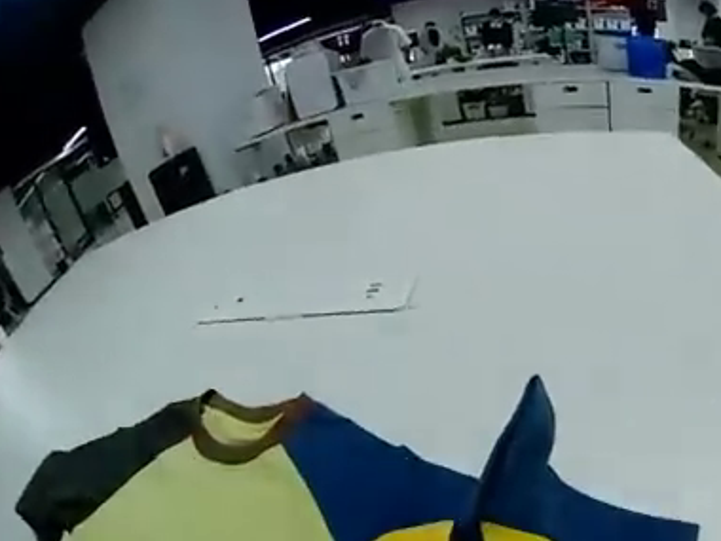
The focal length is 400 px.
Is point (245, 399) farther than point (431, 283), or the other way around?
point (431, 283)

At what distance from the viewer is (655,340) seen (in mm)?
250

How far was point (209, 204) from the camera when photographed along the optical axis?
1.17 meters

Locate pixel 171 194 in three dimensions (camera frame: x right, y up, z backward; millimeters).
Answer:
(-1347, 567, -2581)

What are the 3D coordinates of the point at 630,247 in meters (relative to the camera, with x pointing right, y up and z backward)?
(0.285, 0.035, -0.361)

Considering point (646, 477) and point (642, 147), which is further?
point (642, 147)

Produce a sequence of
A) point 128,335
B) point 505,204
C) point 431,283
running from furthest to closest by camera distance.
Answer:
point 128,335
point 505,204
point 431,283

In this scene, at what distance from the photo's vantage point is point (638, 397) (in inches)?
8.53

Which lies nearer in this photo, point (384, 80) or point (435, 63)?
point (384, 80)

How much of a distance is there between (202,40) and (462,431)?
3.17 meters

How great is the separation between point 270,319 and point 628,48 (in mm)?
2400

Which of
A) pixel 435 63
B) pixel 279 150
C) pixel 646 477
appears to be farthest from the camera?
pixel 435 63

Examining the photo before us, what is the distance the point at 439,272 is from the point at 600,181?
0.32 metres

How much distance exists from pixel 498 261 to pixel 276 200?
617 mm

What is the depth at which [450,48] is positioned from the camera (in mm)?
4797

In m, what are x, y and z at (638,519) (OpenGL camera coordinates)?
(0.141, -0.129, -0.141)

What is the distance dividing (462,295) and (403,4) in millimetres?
6574

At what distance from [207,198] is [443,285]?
259.2 centimetres

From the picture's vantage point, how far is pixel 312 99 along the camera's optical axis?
7.557ft

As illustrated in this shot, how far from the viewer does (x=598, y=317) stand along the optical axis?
29.4 cm

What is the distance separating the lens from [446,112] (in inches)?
170.71

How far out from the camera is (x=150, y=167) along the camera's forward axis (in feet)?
8.78

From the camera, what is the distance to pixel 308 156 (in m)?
3.07
